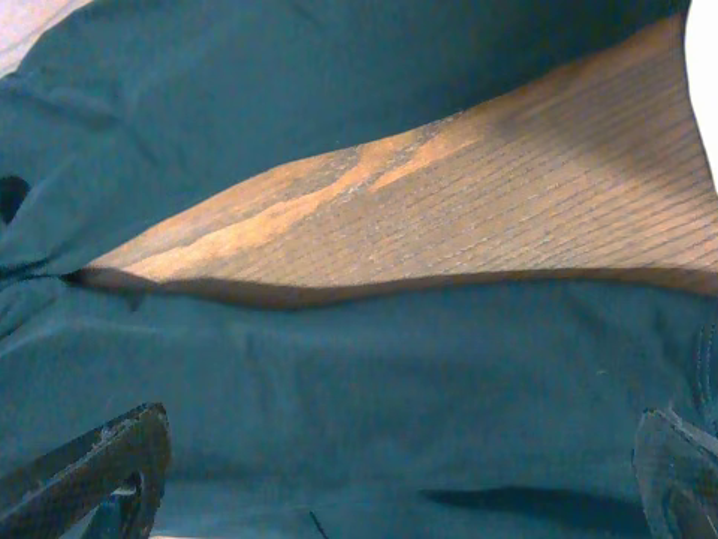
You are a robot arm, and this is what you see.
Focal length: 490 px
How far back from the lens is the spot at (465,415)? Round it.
0.22m

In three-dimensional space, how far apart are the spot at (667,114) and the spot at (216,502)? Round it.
0.30m

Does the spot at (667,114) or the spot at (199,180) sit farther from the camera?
The spot at (199,180)

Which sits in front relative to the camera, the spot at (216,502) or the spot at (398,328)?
The spot at (398,328)

